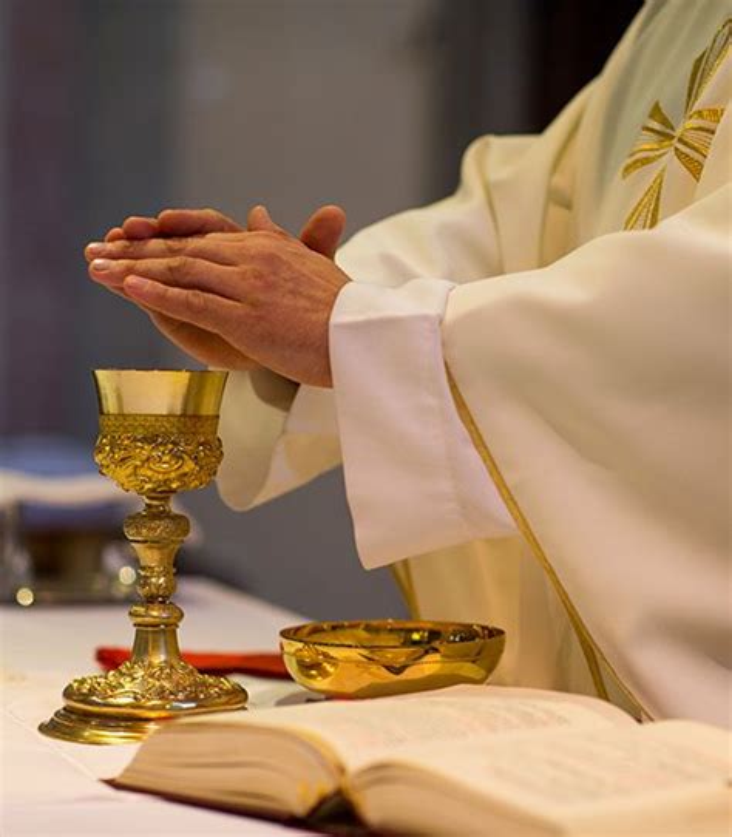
1. Where along the depth axis is the gold chalice located at (155,471), counting from the camera?
About 1.75 m
2. Which of the two, the gold chalice located at (155,471) or the gold paten bowl located at (389,655), is bigger when measured along its longest axis?
The gold chalice
3. Give me the depth of the white alb sleeve located at (405,428).
About 1.74 m
